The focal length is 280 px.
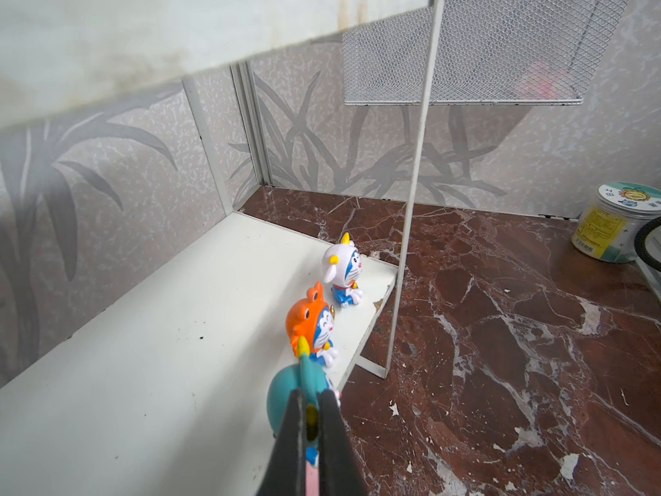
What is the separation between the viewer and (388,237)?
531 mm

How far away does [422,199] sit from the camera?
2.235 feet

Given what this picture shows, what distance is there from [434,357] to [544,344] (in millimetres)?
137

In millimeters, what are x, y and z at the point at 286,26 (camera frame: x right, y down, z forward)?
(-9, -42, 56)

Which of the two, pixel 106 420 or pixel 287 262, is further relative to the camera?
pixel 287 262

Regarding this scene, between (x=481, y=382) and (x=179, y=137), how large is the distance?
59.4cm

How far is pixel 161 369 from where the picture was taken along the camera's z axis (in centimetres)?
18.0

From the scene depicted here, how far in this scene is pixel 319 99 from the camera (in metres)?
0.615

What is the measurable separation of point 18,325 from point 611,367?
0.701 metres

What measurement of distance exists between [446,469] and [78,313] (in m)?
0.495

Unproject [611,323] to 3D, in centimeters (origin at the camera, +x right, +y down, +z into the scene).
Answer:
(35.8, 9.0, 37.9)

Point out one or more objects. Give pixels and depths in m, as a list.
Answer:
- round jar (623,222): 0.418 m

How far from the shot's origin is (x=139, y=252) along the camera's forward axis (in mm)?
455

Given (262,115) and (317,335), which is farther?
(262,115)

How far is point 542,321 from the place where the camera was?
1.266ft

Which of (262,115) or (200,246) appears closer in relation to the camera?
(200,246)

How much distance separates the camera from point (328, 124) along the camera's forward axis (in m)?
0.641

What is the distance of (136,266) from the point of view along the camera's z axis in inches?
17.83
